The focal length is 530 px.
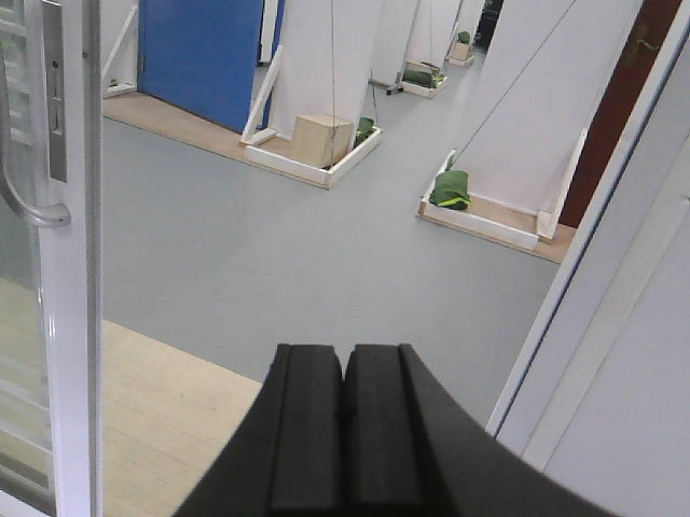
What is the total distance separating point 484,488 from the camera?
0.220 ft

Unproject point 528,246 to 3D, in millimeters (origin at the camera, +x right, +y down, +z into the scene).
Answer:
(965, 28, 2811)

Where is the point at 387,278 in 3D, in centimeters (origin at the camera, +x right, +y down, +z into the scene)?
(18.4, 16.1, 227.4)

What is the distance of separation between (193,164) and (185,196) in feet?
1.379

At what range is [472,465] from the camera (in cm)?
7.2

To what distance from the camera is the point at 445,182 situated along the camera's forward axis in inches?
116.53

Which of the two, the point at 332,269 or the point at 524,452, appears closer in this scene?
the point at 524,452

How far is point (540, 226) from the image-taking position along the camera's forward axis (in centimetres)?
305.0

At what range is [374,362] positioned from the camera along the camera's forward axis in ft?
0.328

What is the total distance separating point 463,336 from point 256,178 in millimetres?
1489

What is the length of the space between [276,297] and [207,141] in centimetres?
154.9

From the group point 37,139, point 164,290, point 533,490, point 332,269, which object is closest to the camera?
point 533,490

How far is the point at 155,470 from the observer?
126.0 centimetres

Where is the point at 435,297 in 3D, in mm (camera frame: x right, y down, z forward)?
(374, 237, 2210)

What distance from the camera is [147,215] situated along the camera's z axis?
233.0 centimetres

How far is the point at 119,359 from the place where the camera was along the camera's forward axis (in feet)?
5.105

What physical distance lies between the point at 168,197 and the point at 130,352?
109.7 cm

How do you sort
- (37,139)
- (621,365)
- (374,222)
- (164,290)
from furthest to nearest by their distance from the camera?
(374,222)
(164,290)
(37,139)
(621,365)

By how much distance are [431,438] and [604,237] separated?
470 mm

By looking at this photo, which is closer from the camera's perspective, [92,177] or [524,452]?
[524,452]

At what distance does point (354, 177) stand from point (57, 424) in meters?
2.517

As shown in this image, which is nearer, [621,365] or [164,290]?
[621,365]

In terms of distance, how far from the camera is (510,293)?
2.363 metres
